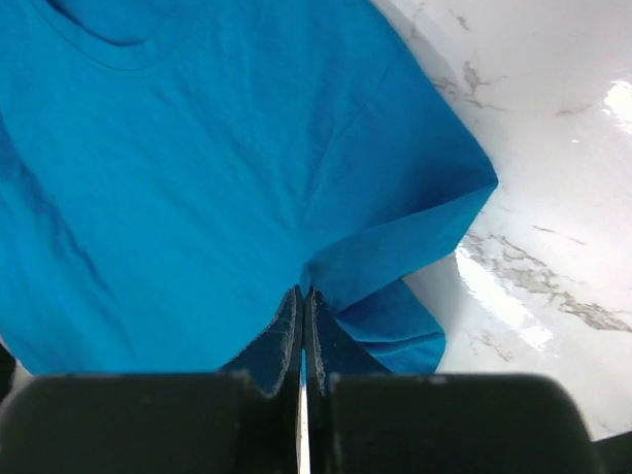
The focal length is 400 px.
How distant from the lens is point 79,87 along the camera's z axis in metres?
0.297

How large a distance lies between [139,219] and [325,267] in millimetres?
215

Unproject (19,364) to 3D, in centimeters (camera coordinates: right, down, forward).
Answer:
(-45.3, 19.4, 59.9)

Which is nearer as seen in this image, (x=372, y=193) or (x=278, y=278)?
(x=372, y=193)

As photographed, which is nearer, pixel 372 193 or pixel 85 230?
pixel 372 193

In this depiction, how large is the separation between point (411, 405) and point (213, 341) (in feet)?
1.034

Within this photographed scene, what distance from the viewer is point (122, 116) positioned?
0.941 ft

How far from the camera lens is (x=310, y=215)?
0.235 metres

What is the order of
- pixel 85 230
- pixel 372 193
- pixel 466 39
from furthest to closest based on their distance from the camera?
pixel 85 230 > pixel 372 193 > pixel 466 39

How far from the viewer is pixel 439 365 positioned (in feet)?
0.754

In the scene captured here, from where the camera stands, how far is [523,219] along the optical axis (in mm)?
182

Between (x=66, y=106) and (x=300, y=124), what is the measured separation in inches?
8.49

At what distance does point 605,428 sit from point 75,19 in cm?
39.9

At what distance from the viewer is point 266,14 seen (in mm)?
204

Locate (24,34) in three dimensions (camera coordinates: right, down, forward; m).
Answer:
(-0.223, -0.155, 0.304)

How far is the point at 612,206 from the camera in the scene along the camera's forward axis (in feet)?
0.536

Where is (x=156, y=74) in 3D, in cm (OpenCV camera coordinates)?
(-10.2, -10.4, 25.6)

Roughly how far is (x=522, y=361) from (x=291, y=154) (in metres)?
0.164

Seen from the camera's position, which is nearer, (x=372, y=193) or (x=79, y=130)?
(x=372, y=193)

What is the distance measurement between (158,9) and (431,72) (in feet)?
0.549

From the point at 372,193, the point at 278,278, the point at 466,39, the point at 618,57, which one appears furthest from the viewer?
the point at 278,278

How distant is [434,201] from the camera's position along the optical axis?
0.639 feet

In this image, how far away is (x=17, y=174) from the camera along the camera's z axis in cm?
38.0
